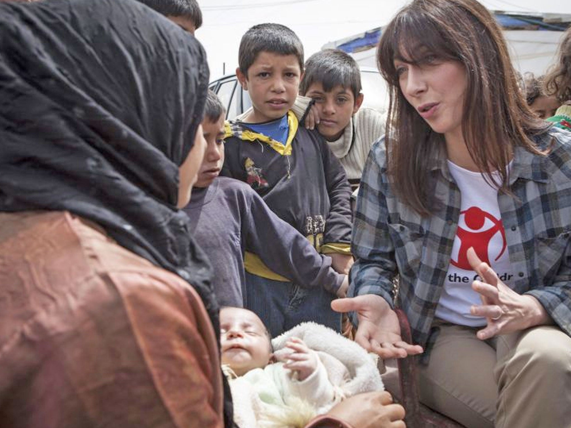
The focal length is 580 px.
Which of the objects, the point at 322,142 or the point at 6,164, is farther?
the point at 322,142

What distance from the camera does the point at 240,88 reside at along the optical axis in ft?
21.5

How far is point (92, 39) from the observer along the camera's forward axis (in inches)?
43.9

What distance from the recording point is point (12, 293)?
90 centimetres

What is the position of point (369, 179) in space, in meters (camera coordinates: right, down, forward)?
(0.35, -0.14, 2.40)

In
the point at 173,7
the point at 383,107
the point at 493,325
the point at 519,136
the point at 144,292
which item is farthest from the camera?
the point at 383,107

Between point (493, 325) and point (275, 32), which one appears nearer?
point (493, 325)

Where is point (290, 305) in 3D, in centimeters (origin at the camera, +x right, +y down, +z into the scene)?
(3, 44, 278)

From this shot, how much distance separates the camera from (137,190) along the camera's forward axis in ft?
3.44

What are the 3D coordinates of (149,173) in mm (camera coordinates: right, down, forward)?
(-259, -77, 1104)

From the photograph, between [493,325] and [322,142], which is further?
[322,142]

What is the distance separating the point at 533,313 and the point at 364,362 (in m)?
0.58

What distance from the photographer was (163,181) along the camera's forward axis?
1.12 metres

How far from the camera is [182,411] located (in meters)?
0.97

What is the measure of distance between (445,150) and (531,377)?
92 cm

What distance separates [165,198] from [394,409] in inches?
40.6

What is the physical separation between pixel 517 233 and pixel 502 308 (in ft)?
1.19

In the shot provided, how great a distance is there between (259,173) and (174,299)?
199 cm

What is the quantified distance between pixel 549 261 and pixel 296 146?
1412 mm

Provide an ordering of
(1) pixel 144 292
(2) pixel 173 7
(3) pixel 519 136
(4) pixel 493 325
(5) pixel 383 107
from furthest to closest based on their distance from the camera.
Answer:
(5) pixel 383 107
(2) pixel 173 7
(3) pixel 519 136
(4) pixel 493 325
(1) pixel 144 292

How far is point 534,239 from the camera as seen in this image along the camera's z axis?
2092 millimetres

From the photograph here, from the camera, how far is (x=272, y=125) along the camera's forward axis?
3.06 meters

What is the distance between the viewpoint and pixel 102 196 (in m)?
1.03
